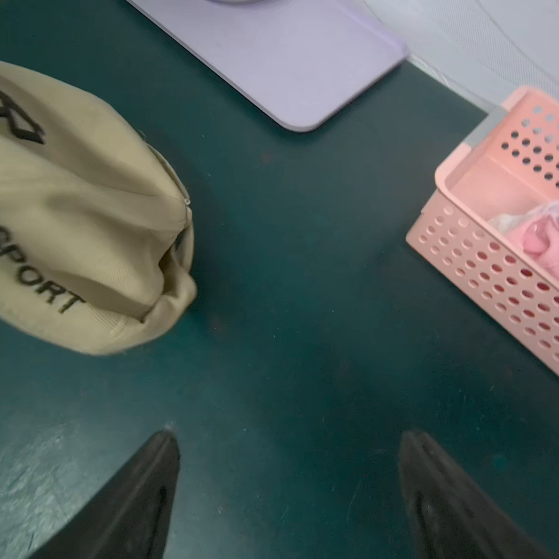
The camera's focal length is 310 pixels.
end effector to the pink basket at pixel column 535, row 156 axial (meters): 0.33
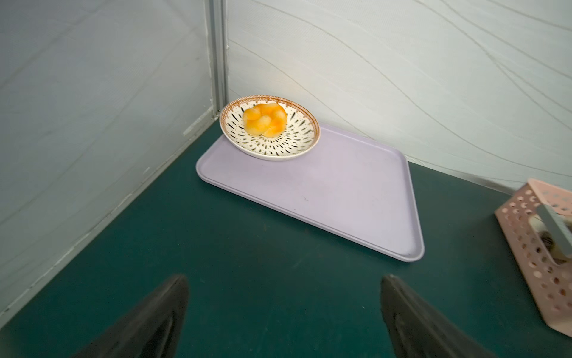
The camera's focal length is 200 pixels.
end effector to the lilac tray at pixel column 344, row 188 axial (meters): 0.25
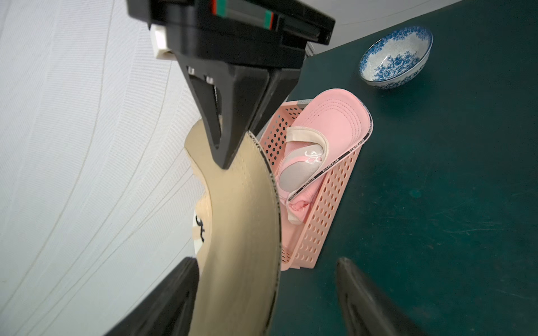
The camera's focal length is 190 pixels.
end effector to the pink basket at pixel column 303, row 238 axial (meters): 0.14
